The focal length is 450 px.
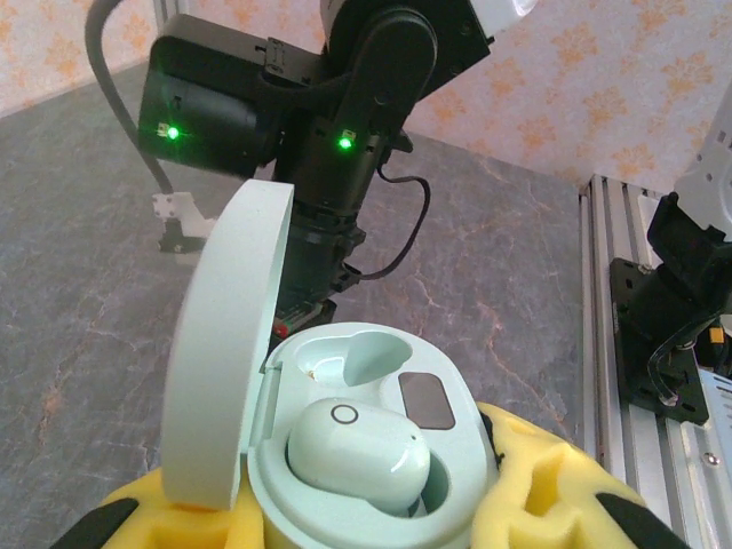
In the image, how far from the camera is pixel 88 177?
484 mm

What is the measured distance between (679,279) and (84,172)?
59.5 cm

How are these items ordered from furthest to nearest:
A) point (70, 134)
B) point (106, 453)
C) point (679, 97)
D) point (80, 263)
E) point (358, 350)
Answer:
point (679, 97) → point (70, 134) → point (80, 263) → point (106, 453) → point (358, 350)

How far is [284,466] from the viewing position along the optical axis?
6.4 cm

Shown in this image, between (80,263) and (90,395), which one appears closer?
(90,395)

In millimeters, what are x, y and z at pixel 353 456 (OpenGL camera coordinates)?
(-1, -25, -61)

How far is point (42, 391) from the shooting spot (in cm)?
30.8

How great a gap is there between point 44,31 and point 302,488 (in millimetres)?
734

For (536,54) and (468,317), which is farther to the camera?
(536,54)

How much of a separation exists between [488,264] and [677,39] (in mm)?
380

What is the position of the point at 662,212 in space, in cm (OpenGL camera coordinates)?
(25.5, 5.3, -37.6)

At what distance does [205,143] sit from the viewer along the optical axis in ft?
0.728

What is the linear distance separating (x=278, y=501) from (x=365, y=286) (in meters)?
0.369

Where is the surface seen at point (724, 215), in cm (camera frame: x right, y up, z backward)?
(25.9, 4.3, -31.7)

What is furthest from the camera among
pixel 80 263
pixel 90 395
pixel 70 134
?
pixel 70 134

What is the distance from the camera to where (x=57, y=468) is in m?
0.275

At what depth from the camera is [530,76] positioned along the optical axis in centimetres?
62.5

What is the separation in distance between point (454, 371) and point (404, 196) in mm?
476

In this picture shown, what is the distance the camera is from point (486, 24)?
0.196 metres

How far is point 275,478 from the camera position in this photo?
0.062m

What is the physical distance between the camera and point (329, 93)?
0.213m

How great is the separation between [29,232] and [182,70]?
0.309m

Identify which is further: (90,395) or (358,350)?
(90,395)
